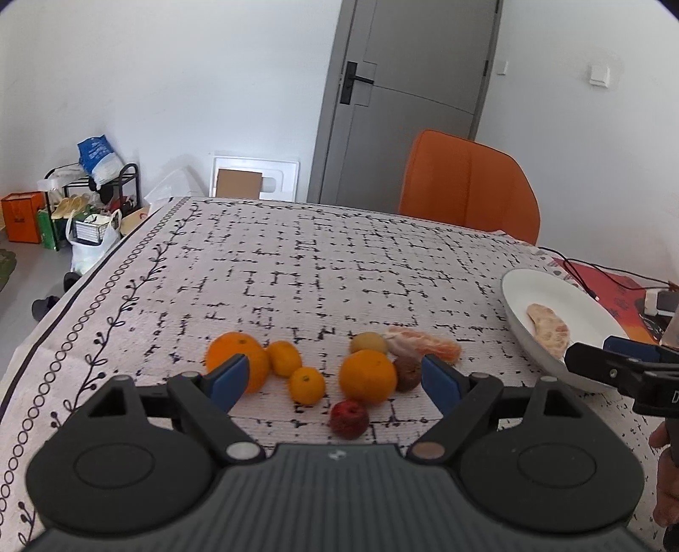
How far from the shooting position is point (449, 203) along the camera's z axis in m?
0.764

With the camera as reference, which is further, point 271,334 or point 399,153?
point 399,153

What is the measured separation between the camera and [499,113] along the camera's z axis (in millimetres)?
1312

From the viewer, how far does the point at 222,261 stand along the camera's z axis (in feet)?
1.028

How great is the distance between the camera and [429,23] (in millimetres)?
1180

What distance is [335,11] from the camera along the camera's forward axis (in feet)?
3.725

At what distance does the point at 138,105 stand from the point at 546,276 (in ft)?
6.218

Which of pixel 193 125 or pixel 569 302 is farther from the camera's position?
pixel 193 125

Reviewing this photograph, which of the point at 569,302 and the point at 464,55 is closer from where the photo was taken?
the point at 569,302

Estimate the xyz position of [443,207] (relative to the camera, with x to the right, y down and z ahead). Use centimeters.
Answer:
(26.8, -19.4, 75.6)

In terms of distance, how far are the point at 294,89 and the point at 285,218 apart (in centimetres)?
129.2

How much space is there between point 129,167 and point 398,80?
151.5 centimetres

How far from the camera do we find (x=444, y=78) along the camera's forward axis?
4.467 ft

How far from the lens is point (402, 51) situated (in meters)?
1.271

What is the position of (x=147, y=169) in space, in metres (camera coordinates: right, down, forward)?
(-1.075, -0.645, 1.461)

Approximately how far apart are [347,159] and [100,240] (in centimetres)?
131.9

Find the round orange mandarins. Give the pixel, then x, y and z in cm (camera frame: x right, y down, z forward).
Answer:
(367,375), at (1.9, 5.7, 18.9)

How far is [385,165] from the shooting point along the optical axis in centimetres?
161.1
